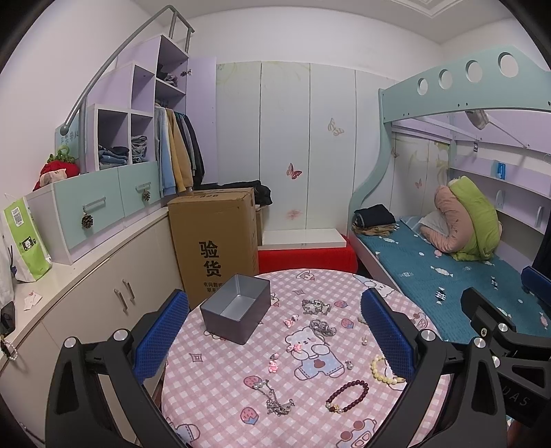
| pixel [271, 152] vs pixel [157, 175] closest | pixel [157, 175] |
| pixel [164, 164] depth (feet) | 3.5 |
| measured depth of pixel [266, 111] (feet) | 4.9 |
| pixel [277, 140] depth estimate (feet) | 5.2 |
| more remote of pixel [178, 257] and pixel [410, 132] | pixel [410, 132] |
| pixel [178, 257] ↔ pixel [157, 175] distance (feet) | 1.6 |
